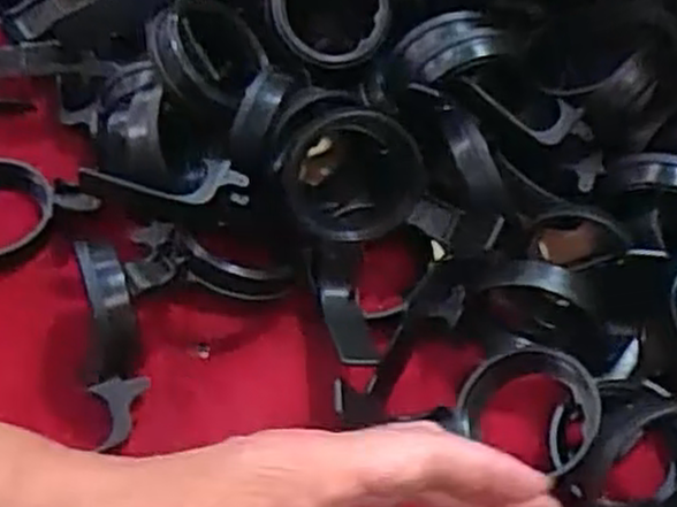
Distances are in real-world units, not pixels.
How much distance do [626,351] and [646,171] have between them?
9.6cm

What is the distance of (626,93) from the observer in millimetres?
498

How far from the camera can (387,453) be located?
0.253 meters

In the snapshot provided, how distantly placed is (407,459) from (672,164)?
11.32 inches

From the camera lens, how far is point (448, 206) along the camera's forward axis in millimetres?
502

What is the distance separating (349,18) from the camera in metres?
0.550

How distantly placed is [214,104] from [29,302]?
161 mm

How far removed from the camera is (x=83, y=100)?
582 mm

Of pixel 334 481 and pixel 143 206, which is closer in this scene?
pixel 334 481

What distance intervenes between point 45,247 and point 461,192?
0.242 metres

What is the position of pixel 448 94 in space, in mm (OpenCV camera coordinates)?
(61, -87, 499)

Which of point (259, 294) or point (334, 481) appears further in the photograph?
point (259, 294)

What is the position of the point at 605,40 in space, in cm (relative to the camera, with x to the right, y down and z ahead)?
(14.9, -11.9, 50.1)

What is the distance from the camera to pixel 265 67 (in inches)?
20.17

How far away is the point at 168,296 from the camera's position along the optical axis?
1.699 ft

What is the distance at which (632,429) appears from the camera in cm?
46.2

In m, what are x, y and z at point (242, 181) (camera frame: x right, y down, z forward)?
(-0.051, -0.039, 0.502)

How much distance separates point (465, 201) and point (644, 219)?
9.7 centimetres

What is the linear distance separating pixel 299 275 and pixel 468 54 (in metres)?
0.151

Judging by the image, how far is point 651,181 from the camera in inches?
18.75

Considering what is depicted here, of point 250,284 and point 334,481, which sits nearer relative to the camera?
point 334,481
